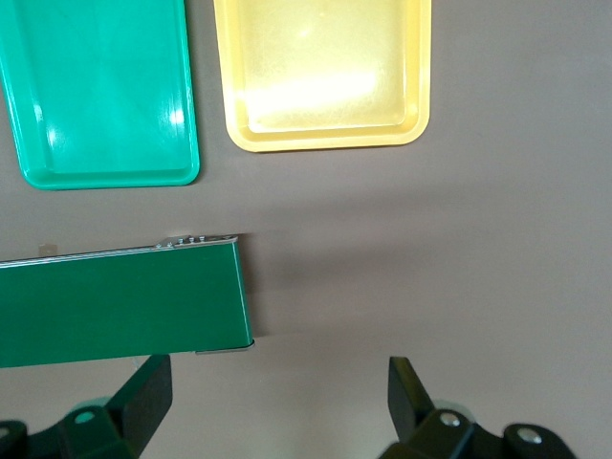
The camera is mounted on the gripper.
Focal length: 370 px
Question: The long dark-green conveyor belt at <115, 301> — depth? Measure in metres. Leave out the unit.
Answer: 0.503

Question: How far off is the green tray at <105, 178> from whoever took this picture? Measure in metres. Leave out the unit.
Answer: 0.519

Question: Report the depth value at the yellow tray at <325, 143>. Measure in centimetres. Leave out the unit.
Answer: 49.5

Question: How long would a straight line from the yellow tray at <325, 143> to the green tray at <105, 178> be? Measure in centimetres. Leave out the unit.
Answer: 31.3

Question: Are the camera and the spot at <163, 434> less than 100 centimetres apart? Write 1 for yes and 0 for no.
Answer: 1

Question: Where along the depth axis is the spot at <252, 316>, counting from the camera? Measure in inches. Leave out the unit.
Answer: 22.8

